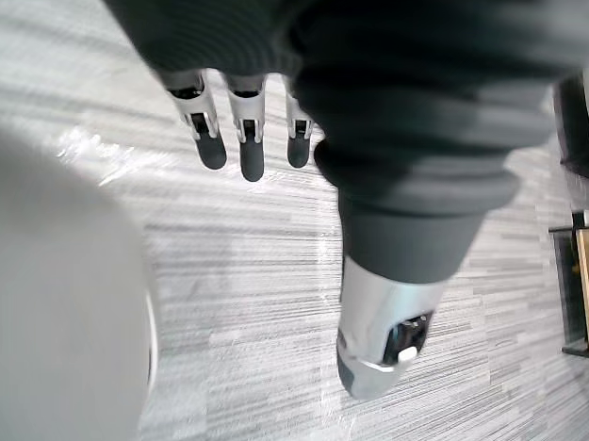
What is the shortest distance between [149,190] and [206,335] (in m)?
0.28

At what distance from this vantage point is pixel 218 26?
0.07m

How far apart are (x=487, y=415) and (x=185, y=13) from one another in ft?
4.04

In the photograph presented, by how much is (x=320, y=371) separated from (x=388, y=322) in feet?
2.10

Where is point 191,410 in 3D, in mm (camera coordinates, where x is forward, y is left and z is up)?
(504, 184, -338)

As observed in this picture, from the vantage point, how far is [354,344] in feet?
0.27

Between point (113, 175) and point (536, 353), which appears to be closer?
point (113, 175)

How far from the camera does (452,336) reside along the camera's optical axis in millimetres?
843

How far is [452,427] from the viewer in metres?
0.81

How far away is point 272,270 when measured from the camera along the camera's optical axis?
0.61 m

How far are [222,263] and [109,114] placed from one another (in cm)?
32.0

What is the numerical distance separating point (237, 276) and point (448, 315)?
25.85 inches

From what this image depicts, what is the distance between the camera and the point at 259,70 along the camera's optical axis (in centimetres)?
8.2

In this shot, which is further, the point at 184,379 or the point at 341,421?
the point at 341,421

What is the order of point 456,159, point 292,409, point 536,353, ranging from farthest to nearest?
point 536,353 > point 292,409 > point 456,159

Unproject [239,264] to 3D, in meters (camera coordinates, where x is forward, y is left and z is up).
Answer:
(0.574, 0.112, -0.088)

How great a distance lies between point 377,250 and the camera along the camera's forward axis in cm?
6.6

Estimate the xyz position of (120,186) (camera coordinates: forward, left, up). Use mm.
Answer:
(488, 295, 58)

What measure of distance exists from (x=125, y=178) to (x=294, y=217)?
32.9cm

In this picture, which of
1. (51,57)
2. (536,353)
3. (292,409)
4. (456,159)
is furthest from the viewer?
(536,353)

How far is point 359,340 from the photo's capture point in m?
0.08

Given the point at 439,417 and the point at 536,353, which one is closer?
the point at 439,417

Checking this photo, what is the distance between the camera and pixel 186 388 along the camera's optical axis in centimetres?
50.4
